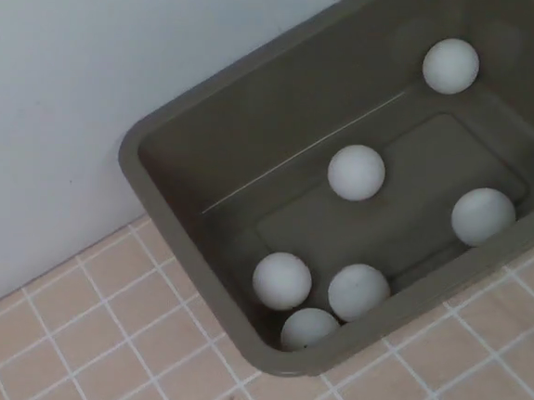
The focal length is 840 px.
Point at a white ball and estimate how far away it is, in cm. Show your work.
Location: (450, 61)
Edge pixels: (432, 47), (469, 85)
Apparent size = sqrt((469 - 432)^2 + (85 - 47)^2) = 53 px
Actual size ≈ 3.9 cm
Distance from the camera = focal length * actual size / apparent size = 840 * 3.9 / 53 = 61.8 cm
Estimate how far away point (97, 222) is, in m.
0.647
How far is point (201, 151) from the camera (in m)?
0.604
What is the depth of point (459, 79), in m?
0.624
